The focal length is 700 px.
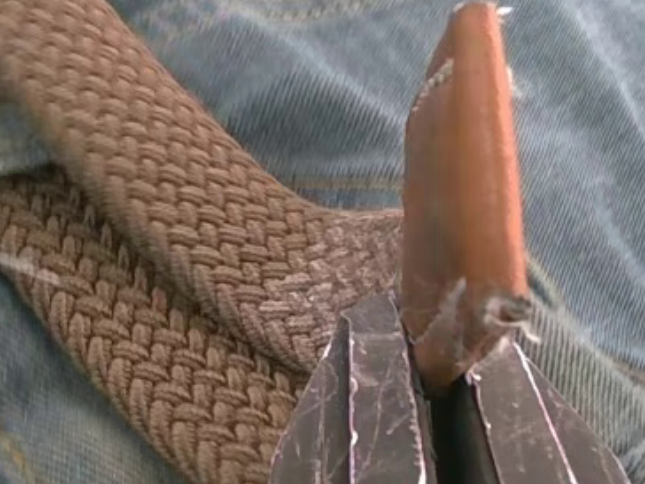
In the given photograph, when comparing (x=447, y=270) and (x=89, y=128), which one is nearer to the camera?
(x=447, y=270)

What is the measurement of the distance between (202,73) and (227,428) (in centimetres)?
7.4

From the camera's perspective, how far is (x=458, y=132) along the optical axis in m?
0.07

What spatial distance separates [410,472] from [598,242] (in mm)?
113

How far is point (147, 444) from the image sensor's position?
10.4 centimetres

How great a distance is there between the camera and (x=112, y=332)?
0.11 metres

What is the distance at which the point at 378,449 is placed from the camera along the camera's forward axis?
6.4 cm

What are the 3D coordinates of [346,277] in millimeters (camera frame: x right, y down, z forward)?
(4, 6, 110)

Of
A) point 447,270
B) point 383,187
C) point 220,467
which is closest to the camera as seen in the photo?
point 447,270

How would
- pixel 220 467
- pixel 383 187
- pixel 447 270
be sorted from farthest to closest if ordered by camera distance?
pixel 383 187 > pixel 220 467 > pixel 447 270

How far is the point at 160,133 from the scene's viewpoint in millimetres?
119

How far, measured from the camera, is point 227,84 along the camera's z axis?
0.470 ft

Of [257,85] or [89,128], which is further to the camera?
[257,85]

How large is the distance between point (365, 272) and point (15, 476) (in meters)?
0.06

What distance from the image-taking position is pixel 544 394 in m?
0.07

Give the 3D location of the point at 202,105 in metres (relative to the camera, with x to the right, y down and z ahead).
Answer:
(-0.023, -0.027, 0.139)

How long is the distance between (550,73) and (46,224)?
0.13 meters

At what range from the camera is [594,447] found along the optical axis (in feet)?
0.21

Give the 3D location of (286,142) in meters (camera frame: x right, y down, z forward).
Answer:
(-0.007, -0.020, 0.141)

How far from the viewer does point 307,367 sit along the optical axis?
10.4 centimetres

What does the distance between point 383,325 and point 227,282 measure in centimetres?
3.5

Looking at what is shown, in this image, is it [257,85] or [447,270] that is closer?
[447,270]
